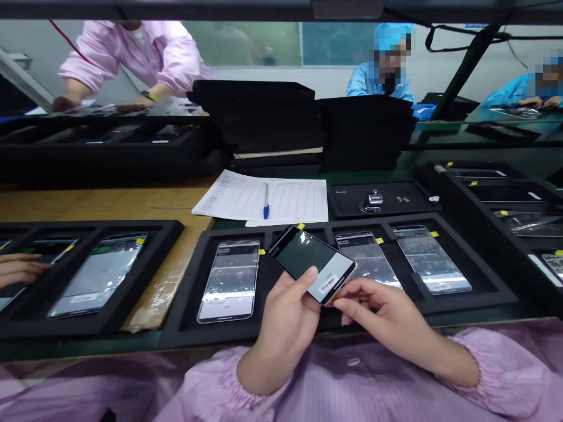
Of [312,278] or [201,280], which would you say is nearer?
[312,278]

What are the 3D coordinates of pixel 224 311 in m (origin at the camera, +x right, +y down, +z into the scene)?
(-0.079, 0.191, 0.287)

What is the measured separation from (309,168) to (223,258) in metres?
0.409

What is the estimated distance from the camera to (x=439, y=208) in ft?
1.238

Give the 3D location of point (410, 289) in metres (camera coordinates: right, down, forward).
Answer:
(0.196, 0.159, 0.254)

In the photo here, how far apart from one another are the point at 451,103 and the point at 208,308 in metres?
1.339

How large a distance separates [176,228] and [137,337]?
0.701 feet

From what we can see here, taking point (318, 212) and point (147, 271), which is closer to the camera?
point (147, 271)

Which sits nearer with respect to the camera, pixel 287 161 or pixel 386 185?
pixel 386 185

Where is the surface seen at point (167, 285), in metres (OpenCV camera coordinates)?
(-0.176, 0.157, 0.333)

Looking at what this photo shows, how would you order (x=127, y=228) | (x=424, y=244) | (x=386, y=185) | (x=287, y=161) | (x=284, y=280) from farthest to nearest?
(x=287, y=161), (x=386, y=185), (x=127, y=228), (x=424, y=244), (x=284, y=280)

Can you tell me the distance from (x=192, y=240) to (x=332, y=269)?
0.288 m

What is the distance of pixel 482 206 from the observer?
12.40 inches

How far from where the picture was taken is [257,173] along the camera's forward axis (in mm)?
571

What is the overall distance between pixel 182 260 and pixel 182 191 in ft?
0.876

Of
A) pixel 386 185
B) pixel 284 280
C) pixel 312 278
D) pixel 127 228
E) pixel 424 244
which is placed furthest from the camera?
pixel 386 185

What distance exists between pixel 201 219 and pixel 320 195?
0.945 feet

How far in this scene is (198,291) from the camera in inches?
12.34

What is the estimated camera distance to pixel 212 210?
454 mm

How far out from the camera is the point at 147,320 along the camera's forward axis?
29.9cm

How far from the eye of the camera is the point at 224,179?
0.537 m

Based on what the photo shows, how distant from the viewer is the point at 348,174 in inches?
22.55

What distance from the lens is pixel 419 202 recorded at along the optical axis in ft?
1.329
